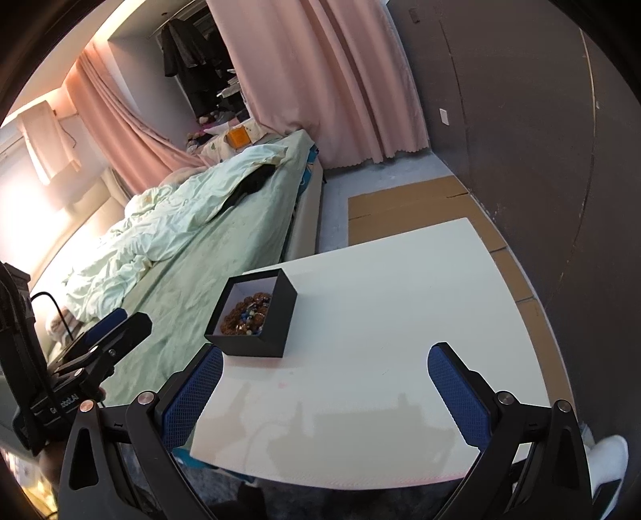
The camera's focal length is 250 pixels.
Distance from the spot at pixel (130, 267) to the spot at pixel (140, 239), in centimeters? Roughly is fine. A string stretched from the spot at pixel (140, 239) to the spot at pixel (130, 267) would measure 13 cm.
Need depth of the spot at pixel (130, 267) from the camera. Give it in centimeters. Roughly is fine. The range from the camera to the spot at pixel (130, 267) is 76 cm.
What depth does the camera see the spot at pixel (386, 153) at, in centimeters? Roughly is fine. Along the camera's viewing axis, the spot at pixel (386, 153) is 149 cm out.
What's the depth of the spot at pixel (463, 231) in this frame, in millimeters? In camera coordinates, the spot at pixel (463, 231) has a depth of 336 mm.
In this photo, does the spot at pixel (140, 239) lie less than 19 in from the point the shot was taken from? no
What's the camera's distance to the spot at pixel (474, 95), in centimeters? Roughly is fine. The spot at pixel (474, 95) lies at roughly 60 cm from the camera.
